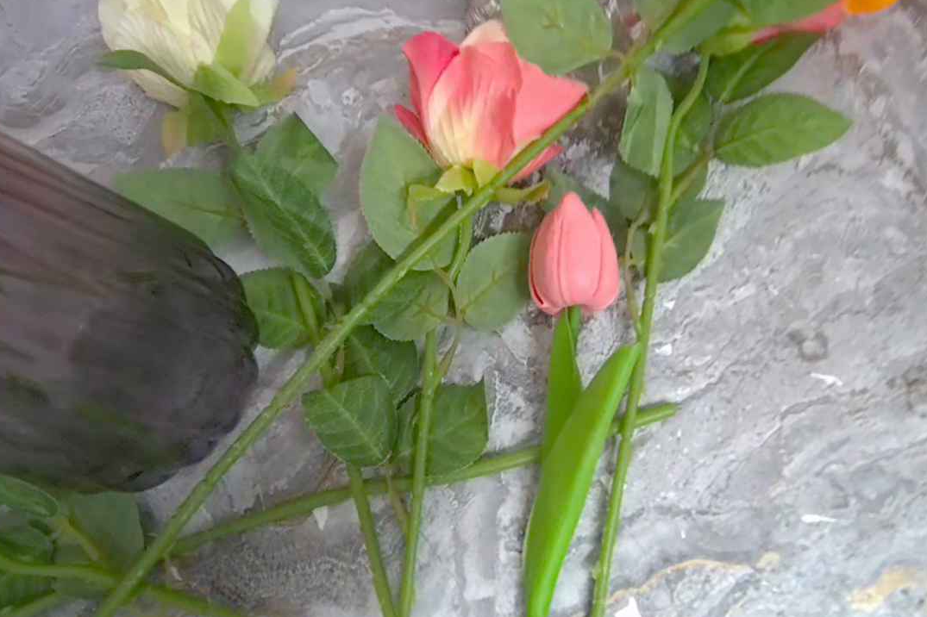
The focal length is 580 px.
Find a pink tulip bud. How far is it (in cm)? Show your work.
Pixel: (574, 252)
Edges: (567, 193), (576, 305)
Apparent size = sqrt((576 - 567)**2 + (305 - 193)**2) = 112 px
Real size ~ 4.2 cm
Distance from the camera = focal length * real size / apparent size = 580 * 4.2 / 112 = 21.8 cm
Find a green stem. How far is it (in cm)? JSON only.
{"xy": [667, 169], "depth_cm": 24.6}
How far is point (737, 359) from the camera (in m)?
0.246
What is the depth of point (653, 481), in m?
0.235
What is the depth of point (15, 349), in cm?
14.4
